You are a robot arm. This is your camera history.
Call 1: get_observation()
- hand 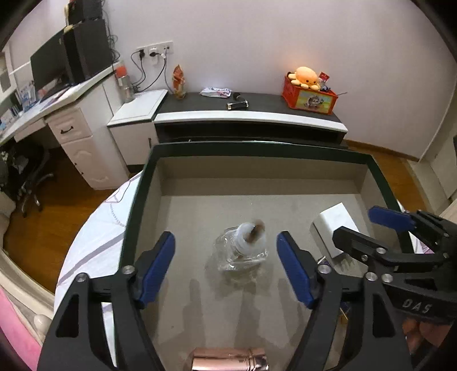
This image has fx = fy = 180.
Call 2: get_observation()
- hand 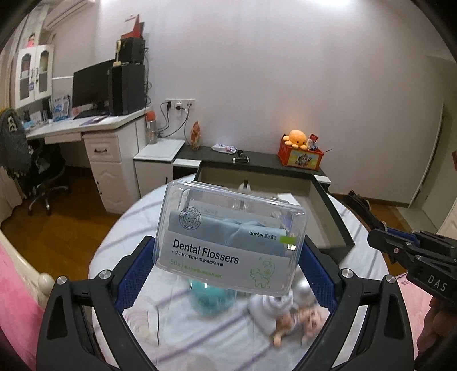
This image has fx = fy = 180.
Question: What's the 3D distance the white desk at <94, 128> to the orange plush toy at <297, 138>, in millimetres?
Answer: 1389 mm

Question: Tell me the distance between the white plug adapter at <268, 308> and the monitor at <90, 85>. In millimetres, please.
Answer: 1750 mm

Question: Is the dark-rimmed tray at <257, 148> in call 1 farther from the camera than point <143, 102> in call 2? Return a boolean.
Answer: false

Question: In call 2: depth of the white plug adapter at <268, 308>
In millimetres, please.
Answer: 158 mm

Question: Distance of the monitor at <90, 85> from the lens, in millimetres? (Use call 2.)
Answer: 970 mm

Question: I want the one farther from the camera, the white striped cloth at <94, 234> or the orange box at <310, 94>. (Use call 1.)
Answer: the orange box

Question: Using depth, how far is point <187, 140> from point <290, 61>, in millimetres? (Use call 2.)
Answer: 1084 mm

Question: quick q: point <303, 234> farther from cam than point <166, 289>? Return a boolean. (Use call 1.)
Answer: true

